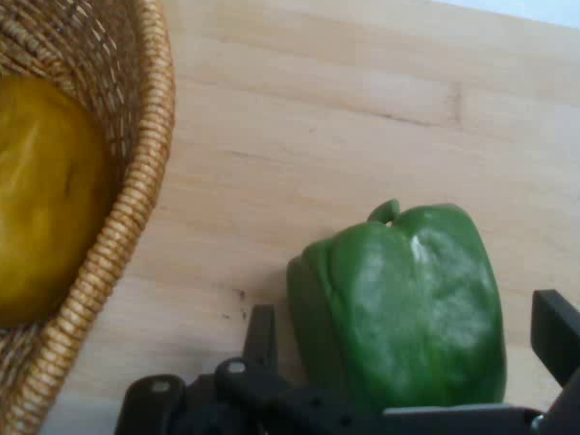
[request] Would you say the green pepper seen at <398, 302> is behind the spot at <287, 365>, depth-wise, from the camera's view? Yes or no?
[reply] no
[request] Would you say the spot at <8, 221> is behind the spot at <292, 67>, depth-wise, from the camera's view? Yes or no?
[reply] no
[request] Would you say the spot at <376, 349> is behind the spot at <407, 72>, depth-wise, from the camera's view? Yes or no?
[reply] no
